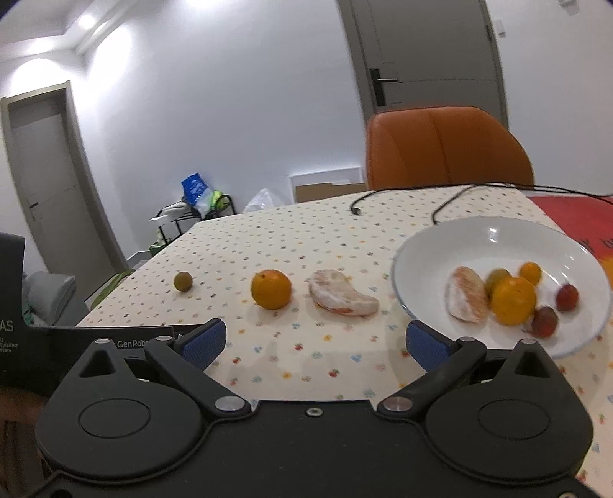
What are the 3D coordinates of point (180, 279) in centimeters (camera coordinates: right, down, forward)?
(-17.8, 3.4, 35.2)

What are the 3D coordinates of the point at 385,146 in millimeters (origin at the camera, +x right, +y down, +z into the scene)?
(152, -231, 578)

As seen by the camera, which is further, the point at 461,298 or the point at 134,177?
the point at 134,177

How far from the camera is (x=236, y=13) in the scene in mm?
1296

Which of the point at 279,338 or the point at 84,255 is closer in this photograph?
the point at 279,338

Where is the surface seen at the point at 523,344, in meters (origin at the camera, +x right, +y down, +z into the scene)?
(0.069, 0.030, 0.073)

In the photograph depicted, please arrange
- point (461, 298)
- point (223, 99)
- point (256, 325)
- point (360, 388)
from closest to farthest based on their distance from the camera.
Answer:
1. point (360, 388)
2. point (461, 298)
3. point (256, 325)
4. point (223, 99)

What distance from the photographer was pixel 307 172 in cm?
175.3

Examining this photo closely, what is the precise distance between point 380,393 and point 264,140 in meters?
1.774

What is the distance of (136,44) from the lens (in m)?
1.470

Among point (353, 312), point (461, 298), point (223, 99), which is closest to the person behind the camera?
point (461, 298)

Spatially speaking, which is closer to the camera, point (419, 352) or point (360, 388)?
point (419, 352)

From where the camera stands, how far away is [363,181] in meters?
1.669

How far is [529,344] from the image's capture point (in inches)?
2.79

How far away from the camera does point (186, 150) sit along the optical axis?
1858 mm

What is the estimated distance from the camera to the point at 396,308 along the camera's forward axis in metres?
0.247

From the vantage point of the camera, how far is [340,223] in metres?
0.442

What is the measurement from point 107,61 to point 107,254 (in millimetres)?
1838

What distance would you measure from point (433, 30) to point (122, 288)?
5.899 ft

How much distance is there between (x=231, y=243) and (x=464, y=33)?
1.695 meters

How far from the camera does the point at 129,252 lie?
8.003 feet

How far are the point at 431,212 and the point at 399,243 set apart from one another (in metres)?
0.107

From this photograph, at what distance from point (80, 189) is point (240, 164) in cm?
169.9
